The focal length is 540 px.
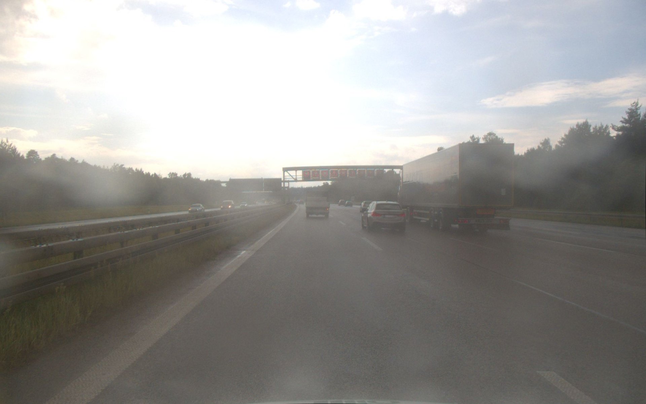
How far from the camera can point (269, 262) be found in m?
13.8

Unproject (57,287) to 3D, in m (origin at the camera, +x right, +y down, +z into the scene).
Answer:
(-3.31, 1.03, 6.63)

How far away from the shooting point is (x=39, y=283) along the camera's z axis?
638 centimetres

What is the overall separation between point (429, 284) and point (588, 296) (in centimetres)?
271

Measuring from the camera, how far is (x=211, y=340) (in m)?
6.08

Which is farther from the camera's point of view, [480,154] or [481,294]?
[480,154]

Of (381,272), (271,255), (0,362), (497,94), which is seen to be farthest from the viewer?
(497,94)

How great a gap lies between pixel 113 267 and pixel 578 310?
22.6 feet

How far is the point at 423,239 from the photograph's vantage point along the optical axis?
80.3ft

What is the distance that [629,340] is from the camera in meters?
6.13

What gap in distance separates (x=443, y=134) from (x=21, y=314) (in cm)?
2026

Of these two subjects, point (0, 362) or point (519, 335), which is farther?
point (519, 335)

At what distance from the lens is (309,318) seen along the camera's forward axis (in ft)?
23.3

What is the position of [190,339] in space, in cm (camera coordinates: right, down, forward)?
(-155, 151, 613)

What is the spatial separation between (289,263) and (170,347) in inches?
310

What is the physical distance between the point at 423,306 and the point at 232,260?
7.29 metres

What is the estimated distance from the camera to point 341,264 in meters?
13.3

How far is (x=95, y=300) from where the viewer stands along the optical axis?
23.6 ft

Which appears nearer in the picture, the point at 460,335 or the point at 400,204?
the point at 460,335

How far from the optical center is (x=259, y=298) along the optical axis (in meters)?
8.53

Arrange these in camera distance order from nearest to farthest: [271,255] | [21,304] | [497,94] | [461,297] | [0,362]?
[0,362]
[21,304]
[461,297]
[271,255]
[497,94]

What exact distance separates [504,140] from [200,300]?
18.5 meters

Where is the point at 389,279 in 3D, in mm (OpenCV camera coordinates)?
(1206, 1515, 10744)
